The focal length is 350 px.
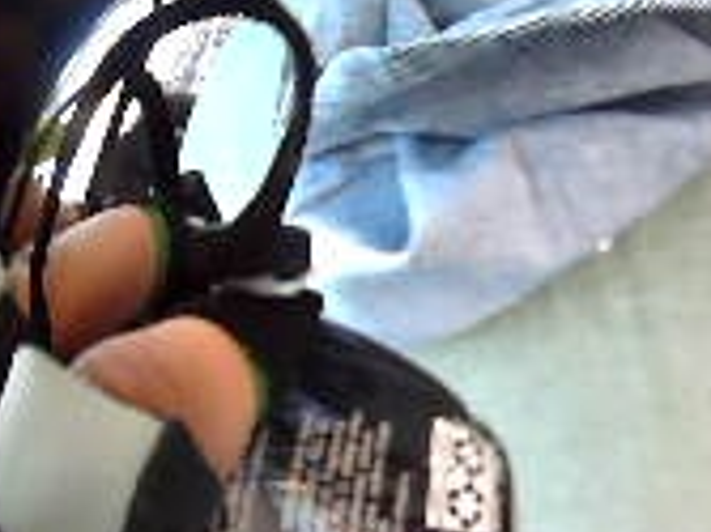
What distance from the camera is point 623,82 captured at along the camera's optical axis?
7.8 cm

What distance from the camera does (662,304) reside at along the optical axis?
10.4 cm

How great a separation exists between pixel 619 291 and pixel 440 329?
0.267 ft

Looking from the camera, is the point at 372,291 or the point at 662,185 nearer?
the point at 662,185

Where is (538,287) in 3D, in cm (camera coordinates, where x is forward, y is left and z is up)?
(14.1, -8.1, -0.8)

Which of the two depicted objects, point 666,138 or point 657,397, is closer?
point 666,138

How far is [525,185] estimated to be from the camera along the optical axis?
100 millimetres

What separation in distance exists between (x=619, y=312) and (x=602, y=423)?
54 mm

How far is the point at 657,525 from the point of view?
87 millimetres

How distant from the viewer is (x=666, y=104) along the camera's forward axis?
7.6 centimetres

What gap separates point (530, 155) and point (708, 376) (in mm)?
121

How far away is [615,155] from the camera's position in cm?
8.6

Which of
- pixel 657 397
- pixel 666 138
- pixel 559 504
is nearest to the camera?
pixel 666 138

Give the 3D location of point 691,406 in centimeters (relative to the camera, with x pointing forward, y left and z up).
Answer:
(8.8, -13.8, -5.5)

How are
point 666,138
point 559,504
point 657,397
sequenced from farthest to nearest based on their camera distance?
1. point 559,504
2. point 657,397
3. point 666,138

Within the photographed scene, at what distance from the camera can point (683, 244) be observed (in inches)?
3.91

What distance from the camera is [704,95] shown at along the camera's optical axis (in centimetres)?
6.6

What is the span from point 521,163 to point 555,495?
0.158 metres

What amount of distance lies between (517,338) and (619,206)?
8.1 centimetres

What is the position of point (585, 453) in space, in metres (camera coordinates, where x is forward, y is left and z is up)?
(0.119, -0.102, -0.087)

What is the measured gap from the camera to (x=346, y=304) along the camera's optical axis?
170mm

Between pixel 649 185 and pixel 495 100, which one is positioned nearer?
pixel 649 185

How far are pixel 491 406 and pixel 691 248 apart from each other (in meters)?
0.123
